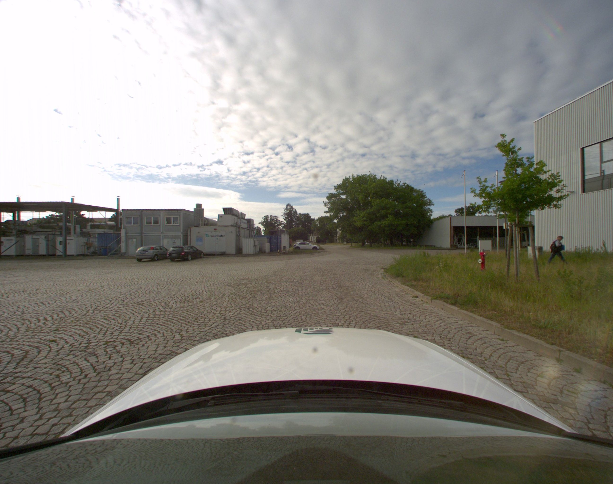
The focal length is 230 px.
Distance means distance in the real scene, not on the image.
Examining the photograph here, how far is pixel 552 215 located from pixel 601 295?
25820mm

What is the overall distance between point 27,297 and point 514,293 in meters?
13.1

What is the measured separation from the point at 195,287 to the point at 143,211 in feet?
89.0

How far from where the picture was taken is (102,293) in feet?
22.2

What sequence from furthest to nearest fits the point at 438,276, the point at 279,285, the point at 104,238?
the point at 104,238 → the point at 438,276 → the point at 279,285

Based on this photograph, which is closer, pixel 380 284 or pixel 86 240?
pixel 380 284

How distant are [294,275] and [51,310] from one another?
7.69 meters

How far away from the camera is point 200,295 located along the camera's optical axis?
669 centimetres

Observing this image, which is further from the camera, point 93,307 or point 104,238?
point 104,238

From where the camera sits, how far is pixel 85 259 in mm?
25024

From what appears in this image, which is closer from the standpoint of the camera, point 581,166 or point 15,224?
point 581,166

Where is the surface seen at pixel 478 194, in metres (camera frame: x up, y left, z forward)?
(1.69, -6.26, 8.58)

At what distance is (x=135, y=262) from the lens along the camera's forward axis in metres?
22.1

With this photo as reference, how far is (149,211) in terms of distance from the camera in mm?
28427

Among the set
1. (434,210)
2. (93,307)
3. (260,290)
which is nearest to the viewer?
(93,307)

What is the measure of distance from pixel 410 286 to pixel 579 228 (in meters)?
25.5

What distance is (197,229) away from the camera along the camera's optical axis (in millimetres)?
28731

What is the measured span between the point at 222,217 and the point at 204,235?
317 centimetres

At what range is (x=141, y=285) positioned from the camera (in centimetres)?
797

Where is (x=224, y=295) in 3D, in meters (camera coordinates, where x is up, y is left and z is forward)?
(-1.58, 2.52, 6.70)

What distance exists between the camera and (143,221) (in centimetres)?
2844

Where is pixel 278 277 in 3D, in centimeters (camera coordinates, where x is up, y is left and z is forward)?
(-163, 145, 1029)

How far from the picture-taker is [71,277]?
1079 centimetres
